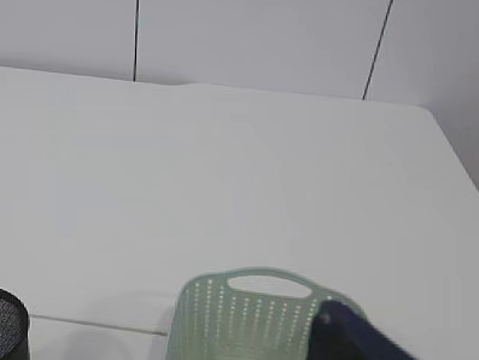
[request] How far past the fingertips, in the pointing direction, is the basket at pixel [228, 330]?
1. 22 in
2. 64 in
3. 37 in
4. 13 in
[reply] 4. 13 in
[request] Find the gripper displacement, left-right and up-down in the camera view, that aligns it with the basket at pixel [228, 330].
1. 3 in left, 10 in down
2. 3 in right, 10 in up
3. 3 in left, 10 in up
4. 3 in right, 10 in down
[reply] 4. 3 in right, 10 in down
